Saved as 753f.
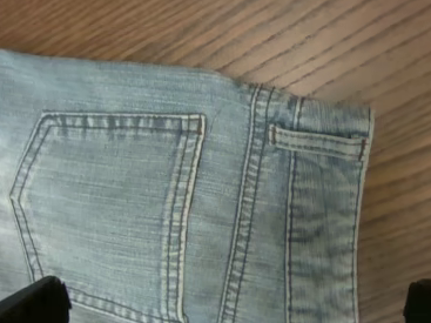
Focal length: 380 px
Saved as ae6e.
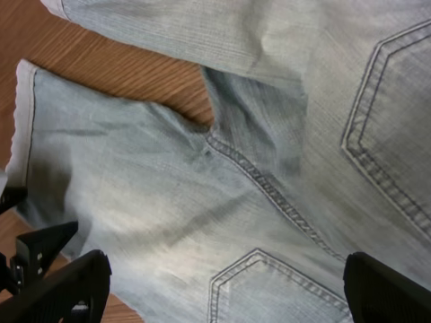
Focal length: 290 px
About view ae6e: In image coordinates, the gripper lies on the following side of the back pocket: left.
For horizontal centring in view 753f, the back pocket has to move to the right.
